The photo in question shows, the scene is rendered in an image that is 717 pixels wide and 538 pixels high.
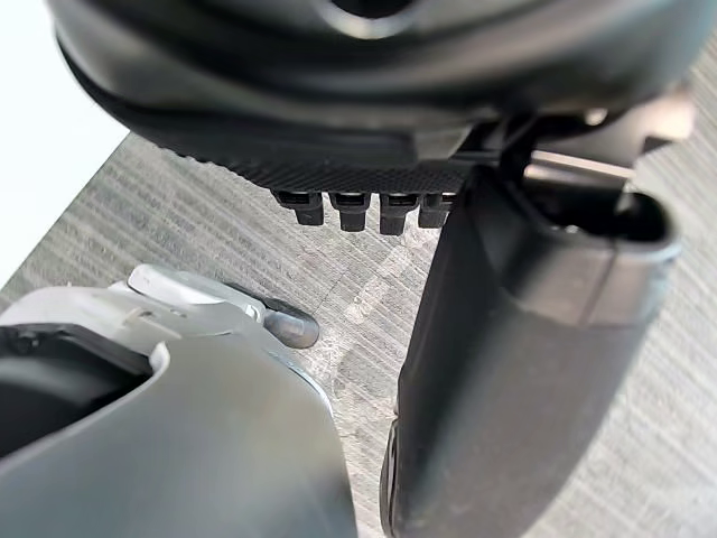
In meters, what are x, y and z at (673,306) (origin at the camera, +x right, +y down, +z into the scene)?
(0.703, 0.052, 0.781)

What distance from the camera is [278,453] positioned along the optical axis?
0.120 meters

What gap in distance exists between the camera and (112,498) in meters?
0.073

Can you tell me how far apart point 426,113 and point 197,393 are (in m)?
0.113

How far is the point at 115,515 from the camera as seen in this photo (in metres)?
0.071

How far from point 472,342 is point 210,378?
0.271 ft

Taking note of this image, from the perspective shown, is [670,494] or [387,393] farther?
[670,494]

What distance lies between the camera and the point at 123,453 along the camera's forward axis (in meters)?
0.082

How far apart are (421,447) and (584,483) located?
3.102ft

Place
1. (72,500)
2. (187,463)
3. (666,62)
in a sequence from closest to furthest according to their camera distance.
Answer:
1. (666,62)
2. (72,500)
3. (187,463)

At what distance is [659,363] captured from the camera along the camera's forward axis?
78.3 centimetres

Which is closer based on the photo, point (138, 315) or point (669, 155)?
point (138, 315)

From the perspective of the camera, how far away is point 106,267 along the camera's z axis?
1.893ft

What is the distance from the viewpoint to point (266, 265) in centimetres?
61.5

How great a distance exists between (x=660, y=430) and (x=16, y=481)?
110.0 centimetres

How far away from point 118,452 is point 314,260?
0.557 metres

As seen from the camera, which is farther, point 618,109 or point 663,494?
point 663,494

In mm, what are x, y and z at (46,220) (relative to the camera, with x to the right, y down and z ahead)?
(-505, -99, 512)

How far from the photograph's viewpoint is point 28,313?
0.479ft

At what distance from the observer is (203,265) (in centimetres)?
59.8

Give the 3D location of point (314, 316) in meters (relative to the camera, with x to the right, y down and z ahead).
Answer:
(-0.113, 0.061, 0.636)

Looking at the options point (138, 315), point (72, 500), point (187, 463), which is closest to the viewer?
point (72, 500)

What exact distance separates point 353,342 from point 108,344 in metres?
0.560
